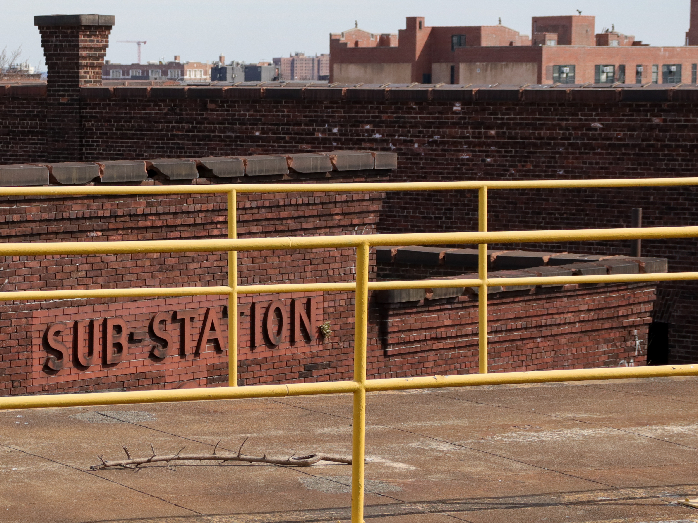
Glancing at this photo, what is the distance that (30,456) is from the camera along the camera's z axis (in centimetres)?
652

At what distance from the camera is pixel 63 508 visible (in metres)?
5.61

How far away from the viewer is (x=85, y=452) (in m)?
6.67

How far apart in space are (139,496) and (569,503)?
6.18 ft

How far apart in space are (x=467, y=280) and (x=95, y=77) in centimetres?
1454

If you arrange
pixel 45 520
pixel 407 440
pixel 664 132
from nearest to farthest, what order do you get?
pixel 45 520
pixel 407 440
pixel 664 132

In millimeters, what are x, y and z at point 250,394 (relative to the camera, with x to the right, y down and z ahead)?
(-385, 520, 5261)

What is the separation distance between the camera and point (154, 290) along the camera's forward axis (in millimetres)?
5502

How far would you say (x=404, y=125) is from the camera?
17687mm

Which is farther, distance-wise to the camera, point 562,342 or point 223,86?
point 223,86

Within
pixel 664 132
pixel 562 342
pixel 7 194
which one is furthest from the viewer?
pixel 664 132

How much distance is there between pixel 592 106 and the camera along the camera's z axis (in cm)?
1656

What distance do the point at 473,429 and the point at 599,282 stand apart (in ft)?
12.0

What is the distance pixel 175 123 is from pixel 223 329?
8.47 m

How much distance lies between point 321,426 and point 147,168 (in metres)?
4.35

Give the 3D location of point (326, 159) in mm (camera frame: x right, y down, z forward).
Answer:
(-204, -939, 12464)

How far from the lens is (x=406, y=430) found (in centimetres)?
739

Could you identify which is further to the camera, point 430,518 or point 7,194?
point 7,194

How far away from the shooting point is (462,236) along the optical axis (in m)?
5.45

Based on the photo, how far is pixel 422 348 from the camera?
12187mm

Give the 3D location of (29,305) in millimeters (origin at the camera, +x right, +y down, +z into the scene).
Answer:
(-2420, 330, 10123)

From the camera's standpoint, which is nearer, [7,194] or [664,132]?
[7,194]

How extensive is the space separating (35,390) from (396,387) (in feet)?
17.7
